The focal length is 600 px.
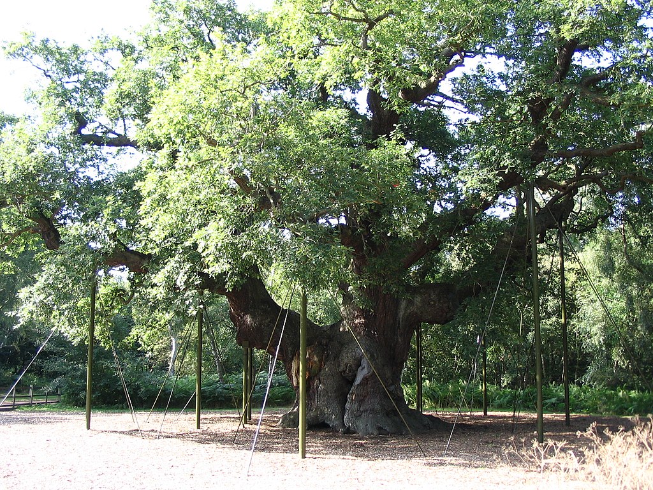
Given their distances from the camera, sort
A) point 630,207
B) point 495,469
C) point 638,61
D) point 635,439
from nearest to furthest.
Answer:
point 635,439 < point 495,469 < point 638,61 < point 630,207

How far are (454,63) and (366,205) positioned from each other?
3518 millimetres

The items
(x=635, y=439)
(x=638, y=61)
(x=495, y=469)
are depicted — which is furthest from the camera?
(x=638, y=61)

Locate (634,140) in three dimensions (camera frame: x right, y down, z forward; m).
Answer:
(5.41, -1.84, 10.61)

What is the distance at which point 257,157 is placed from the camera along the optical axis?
8.22 meters

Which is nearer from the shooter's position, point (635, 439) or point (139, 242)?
point (635, 439)

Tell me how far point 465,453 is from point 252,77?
6.33 meters

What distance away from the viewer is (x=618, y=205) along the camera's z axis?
42.7ft

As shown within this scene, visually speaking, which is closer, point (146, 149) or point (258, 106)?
point (258, 106)

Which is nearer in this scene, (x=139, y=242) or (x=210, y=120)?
(x=210, y=120)

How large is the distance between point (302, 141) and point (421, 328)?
35.5ft

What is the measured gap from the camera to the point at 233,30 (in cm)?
1341

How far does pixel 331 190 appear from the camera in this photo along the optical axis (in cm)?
866

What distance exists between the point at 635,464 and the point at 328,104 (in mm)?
9180

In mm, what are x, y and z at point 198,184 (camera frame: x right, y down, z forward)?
(-1866, -885, 8766)

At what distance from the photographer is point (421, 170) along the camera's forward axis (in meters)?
12.0

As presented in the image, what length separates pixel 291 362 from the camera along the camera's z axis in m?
12.8

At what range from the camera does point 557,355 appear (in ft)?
71.6

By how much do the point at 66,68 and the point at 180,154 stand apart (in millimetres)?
5926

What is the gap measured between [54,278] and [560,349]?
17.0 metres

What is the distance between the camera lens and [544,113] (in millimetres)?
10984

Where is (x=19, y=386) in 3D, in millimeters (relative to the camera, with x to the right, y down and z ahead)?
(-14128, 6528, 27766)

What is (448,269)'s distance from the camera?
1346cm
